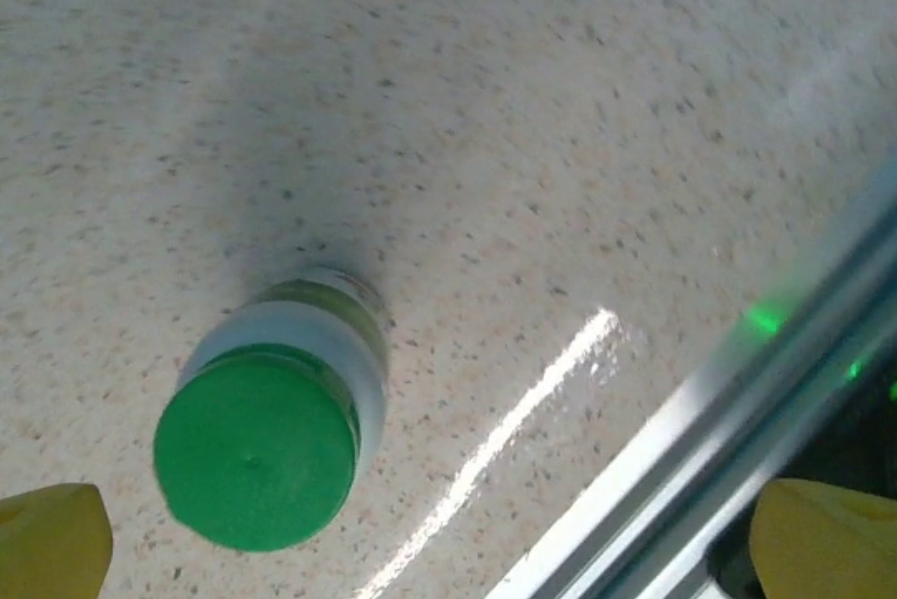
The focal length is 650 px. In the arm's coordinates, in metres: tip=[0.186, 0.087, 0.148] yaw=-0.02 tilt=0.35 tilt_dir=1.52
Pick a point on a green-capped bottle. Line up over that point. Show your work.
Green-capped bottle: pixel (266, 437)
Going straight down, the gripper lands at: (423, 331)
Offset right in the image ≈ -0.030 m
Offset up in the image ≈ 0.001 m
Image right, in the arm's axes = (cos(yaw), sin(yaw)) = (cos(-0.02), sin(-0.02)) = (1.000, -0.020)
Image up, in the arm's axes = (-sin(yaw), cos(yaw)) = (0.020, 1.000)
Move = offset right * image right + offset up * image up = -0.030 * (1.000, -0.020) + 0.001 * (0.020, 1.000) = (-0.030, 0.002) m
Target = tip + move = (0.186, 0.087) + (-0.030, 0.002) = (0.156, 0.089) m
Length of the move = sqrt((-0.030)^2 + 0.002^2) = 0.030 m
Already lined up (within 0.02 m)? 0.030 >= 0.02, so no
